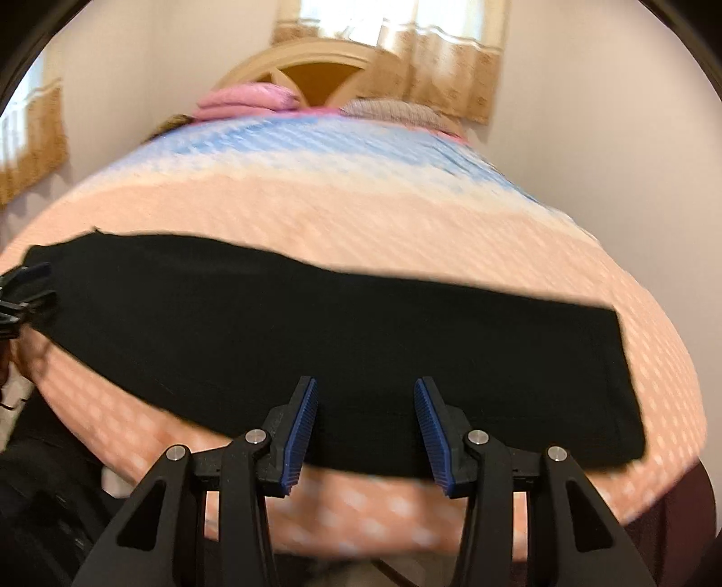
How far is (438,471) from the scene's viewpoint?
2.86 inches

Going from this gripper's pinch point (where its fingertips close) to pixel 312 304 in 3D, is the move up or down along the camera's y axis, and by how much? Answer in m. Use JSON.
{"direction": "up", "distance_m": 0.041}

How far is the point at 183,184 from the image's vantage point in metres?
0.430

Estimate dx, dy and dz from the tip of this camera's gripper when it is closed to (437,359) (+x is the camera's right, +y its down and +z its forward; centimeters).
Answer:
(4.6, -0.6, 3.9)

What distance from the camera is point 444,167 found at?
610 millimetres

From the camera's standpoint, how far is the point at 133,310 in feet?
0.607

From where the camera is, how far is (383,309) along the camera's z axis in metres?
0.195

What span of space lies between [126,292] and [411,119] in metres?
1.563

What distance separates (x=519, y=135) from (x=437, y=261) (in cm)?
198.7

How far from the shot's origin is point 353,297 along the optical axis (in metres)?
0.202

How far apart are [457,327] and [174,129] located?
2.162 m

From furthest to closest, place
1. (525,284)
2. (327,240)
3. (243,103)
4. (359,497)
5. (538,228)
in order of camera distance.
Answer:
(243,103)
(538,228)
(327,240)
(525,284)
(359,497)

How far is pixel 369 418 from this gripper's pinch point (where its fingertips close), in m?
0.031

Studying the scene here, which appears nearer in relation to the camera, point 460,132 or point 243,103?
point 243,103

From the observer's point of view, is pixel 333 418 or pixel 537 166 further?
pixel 537 166

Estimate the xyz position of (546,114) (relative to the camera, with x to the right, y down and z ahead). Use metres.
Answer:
(1.289, -1.375, 1.260)

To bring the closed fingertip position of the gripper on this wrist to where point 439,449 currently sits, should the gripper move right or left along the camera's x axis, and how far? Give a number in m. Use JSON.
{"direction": "right", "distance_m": 0.022}

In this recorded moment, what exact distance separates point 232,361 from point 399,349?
11.0cm

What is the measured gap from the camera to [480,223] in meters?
0.354

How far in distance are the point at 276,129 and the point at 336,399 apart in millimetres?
1026

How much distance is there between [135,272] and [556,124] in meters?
2.186

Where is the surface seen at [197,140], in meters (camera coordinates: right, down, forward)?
(-0.620, -0.639, 0.761)

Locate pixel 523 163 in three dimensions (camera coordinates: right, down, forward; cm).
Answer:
(118.4, -108.4, 158.5)

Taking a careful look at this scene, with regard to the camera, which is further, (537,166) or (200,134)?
(537,166)

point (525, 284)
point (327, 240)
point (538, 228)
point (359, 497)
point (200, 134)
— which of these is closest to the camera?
point (359, 497)

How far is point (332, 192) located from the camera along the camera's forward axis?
1.342ft

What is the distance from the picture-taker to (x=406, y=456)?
0.447 feet
